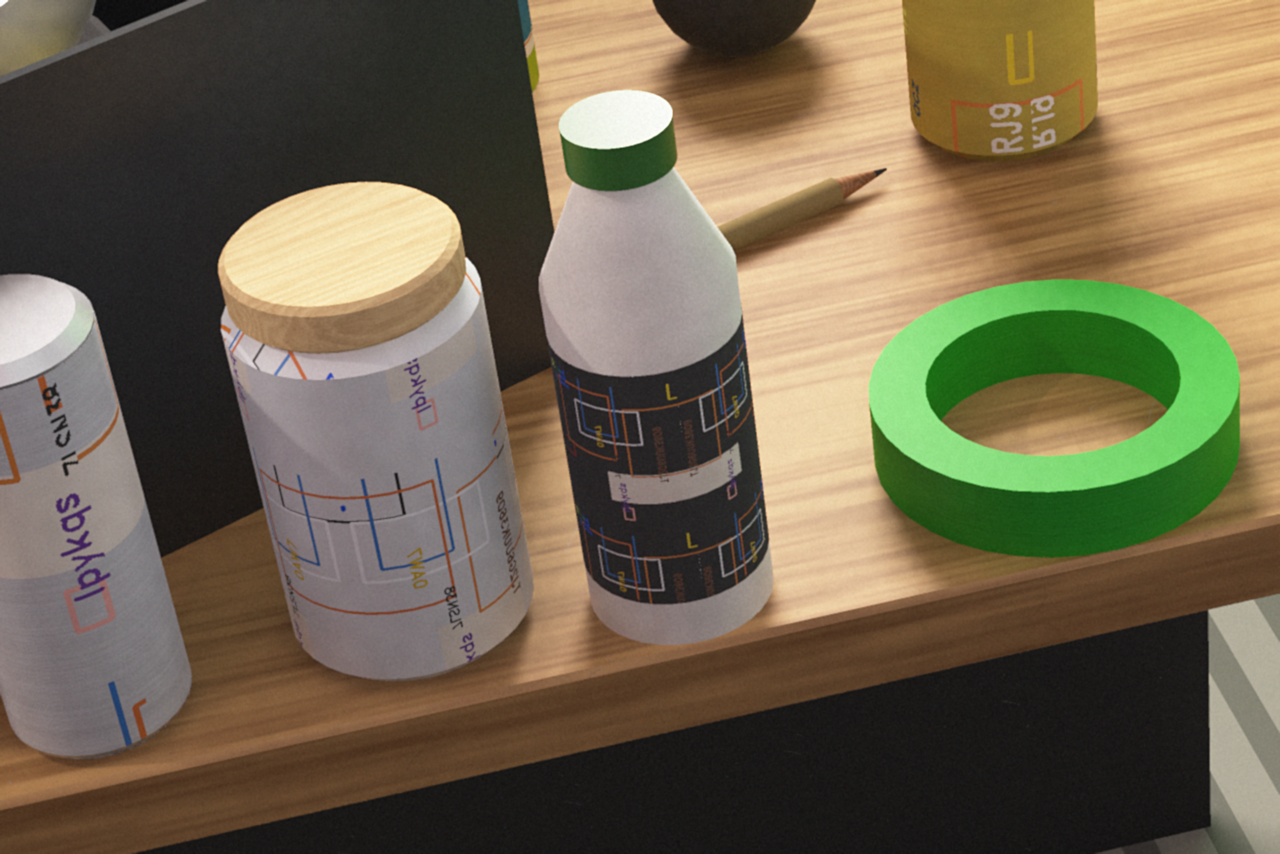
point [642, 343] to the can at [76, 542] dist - 16.0 cm.
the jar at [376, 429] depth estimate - 79.3 cm.
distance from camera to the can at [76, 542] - 79.4 cm.
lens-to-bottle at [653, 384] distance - 79.7 cm.
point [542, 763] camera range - 180.5 cm.
